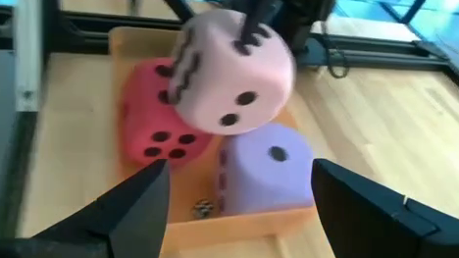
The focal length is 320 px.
1. Suppose I flip the picture like a mirror. Where does the magenta die at (154, 126) land relative to the light pink die at (233, 77): left or right?
Right.
2. Copying the photo's arrangement of the magenta die at (154, 126) and the light pink die at (233, 77) onto a shelf, which side would the light pink die at (233, 77) occupy, left or right?
Right.
